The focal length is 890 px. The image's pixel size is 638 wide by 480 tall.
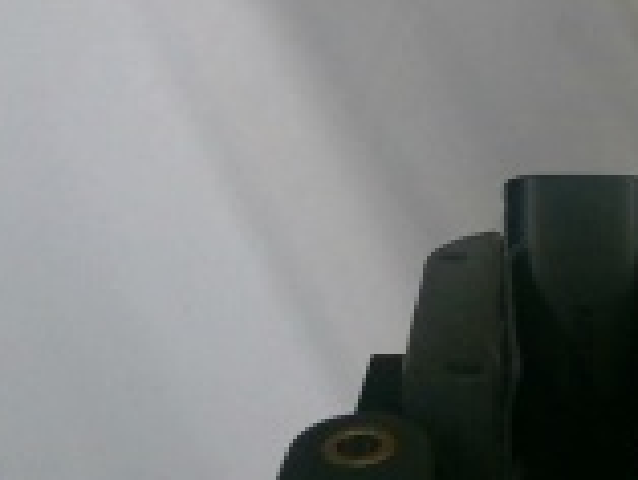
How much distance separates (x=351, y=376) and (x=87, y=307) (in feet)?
0.296

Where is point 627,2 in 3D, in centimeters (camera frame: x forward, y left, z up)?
(31.6, -11.4, 8.9)

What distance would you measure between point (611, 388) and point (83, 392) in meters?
0.244

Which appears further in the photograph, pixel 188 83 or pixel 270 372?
pixel 188 83

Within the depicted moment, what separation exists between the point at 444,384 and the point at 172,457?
0.241 meters

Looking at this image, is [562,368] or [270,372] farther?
[270,372]

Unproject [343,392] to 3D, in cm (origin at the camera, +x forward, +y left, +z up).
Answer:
(29.7, -0.9, -5.1)

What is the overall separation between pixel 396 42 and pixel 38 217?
0.136 m

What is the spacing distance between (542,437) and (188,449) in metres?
0.222

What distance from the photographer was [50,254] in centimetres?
32.0

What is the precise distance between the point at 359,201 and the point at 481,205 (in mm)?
42

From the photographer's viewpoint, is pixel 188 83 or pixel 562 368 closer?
pixel 562 368

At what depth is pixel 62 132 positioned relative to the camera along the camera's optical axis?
12.98 inches

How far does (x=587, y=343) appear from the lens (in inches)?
3.64

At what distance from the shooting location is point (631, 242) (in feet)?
0.304

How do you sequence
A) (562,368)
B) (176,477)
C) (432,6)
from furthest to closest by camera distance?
(432,6), (176,477), (562,368)

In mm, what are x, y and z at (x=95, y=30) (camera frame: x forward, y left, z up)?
(337, 75, 73)

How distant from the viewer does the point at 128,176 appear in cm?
32.3

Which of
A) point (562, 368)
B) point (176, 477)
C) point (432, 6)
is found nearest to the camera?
point (562, 368)

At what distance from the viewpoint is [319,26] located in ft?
1.075

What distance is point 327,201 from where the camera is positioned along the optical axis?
1.025 feet

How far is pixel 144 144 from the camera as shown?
325mm

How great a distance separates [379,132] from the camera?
0.316m
